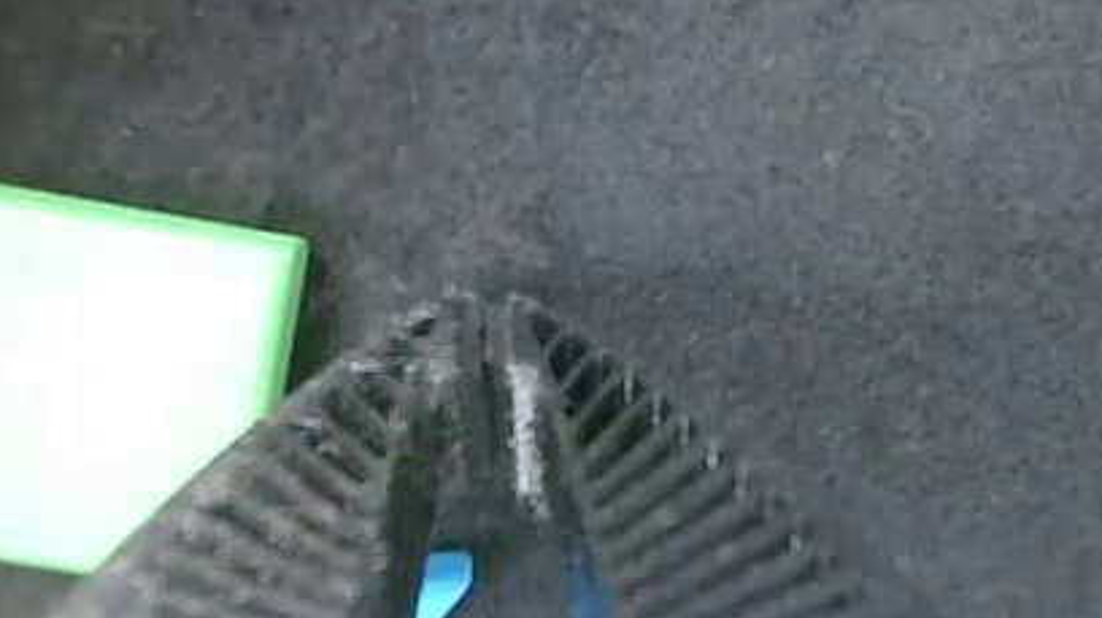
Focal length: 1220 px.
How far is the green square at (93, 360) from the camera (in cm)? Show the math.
True size ≈ 3.5 cm
Edges: (59, 568), (120, 206)
Apparent size = √((120 - 59)² + (568 - 206)²) = 367 px
Depth = focal length × true size / apparent size = 1220 × 3.5 / 367 = 11.6 cm
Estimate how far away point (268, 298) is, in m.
0.119
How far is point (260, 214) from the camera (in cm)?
12.8
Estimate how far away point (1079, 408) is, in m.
0.135
